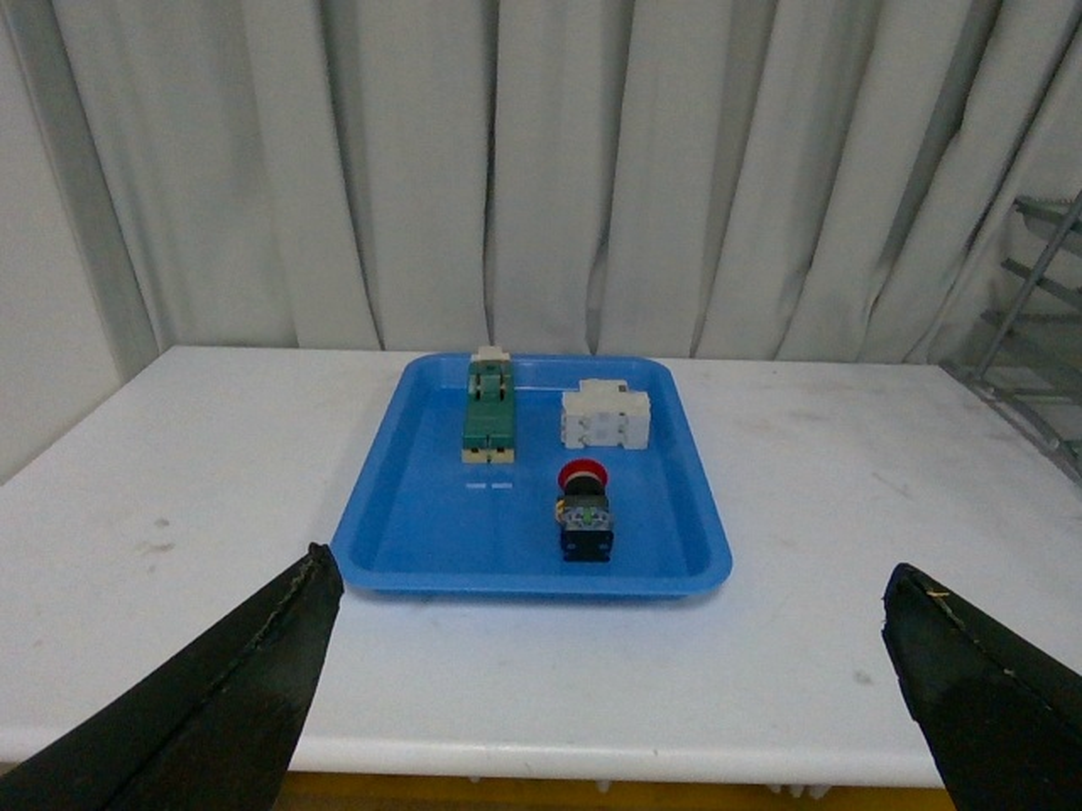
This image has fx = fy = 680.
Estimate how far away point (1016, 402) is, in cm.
66.0
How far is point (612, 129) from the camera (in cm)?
61.7
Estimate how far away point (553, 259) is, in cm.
68.0
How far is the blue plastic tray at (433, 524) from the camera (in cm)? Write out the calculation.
True span ≈ 26.2 cm
Edges: (360, 472), (703, 479)
Span in pixels = √((703 - 360)² + (479 - 472)²) = 343 px
Depth = focal length · true span / span in pixels = 680 · 26.2 / 343 = 51.9 cm
